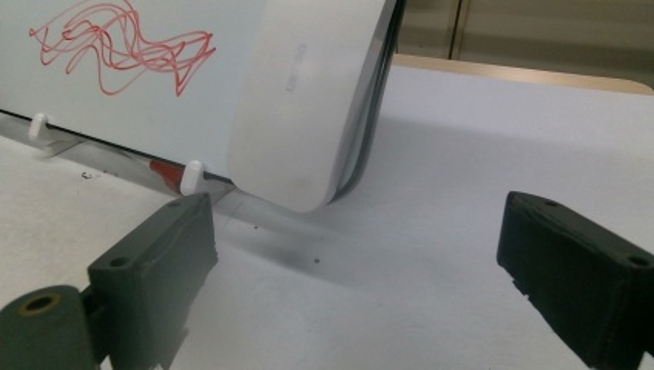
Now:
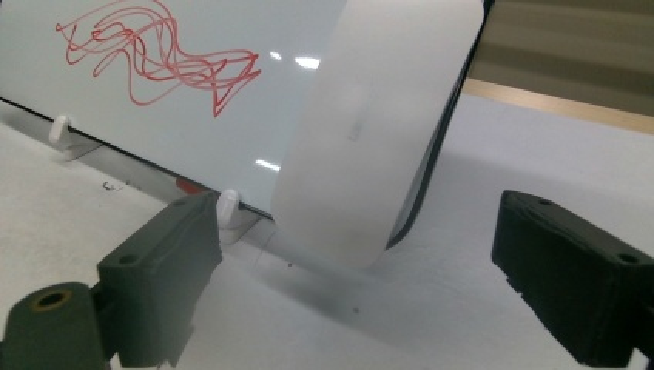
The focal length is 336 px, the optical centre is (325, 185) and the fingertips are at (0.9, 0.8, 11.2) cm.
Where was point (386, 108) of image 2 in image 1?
[317, 58]
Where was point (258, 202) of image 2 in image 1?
[219, 168]
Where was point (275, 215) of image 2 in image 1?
[232, 176]
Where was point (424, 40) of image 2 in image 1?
out of view
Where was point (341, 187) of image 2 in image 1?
[284, 137]
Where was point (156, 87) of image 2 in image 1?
[123, 75]
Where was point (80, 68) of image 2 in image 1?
[54, 67]
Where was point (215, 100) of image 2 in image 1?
[177, 81]
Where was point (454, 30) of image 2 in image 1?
out of view
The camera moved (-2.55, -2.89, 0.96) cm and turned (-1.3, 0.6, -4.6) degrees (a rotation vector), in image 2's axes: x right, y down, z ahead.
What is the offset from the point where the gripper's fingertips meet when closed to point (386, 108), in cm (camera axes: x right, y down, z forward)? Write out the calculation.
Same point in image 1: (317, 58)
Lens distortion: small
Corrected for the turn = (317, 58) rotated by (1.3, -0.6, 4.6) degrees = (324, 49)
Parallax in x = 324 - 386 = -62 px
Pixels from centre = 324 - 325 = -1 px
Depth = (focal length * move right - pixels from centre * move ahead) / parallax = (336 * (-2.55) - (-1) * 0.96) / (-62) = (-856.8 - (-0.96)) / (-62) = -855.84 / (-62) = 13.8 cm
Right of the camera = (x - centre x) * depth / focal length = (386 - 325) * 13.8 / 336 = 2.5 cm
Down from the camera = (y - centre y) * depth / focal length = (108 - 185) * 13.8 / 336 = -3.2 cm
Offset = (right, down, depth) - fingertips = (2.5, -3.2, 13.8) - (0.9, 0.8, 11.2) = (1.6, -4.0, 2.6) cm
Is that point where the fingertips would close? no
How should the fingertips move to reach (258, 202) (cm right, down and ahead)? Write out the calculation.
Same point in image 1: (219, 168)
Lens distortion: small
Corrected for the turn = (219, 168) rotated by (1.3, -0.6, 4.6) degrees = (217, 152)
Parallax in y = 152 - 202 = -50 px
Pixels from centre = 152 - 185 = -33 px
Depth = (focal length * move down - pixels from centre * move ahead) / parallax = (336 * (-2.89) - (-33) * 0.96) / (-50) = (-971.04 - (-31.68)) / (-50) = -939.36 / (-50) = 18.8 cm
Right of the camera = (x - centre x) * depth / focal length = (258 - 325) * 18.8 / 336 = -3.7 cm
Down from the camera = (y - centre y) * depth / focal length = (202 - 185) * 18.8 / 336 = 1.0 cm
Offset = (right, down, depth) - fingertips = (-3.7, 1.0, 18.8) - (0.9, 0.8, 11.2) = (-4.6, 0.2, 7.6) cm
Is that point where the fingertips would close? no
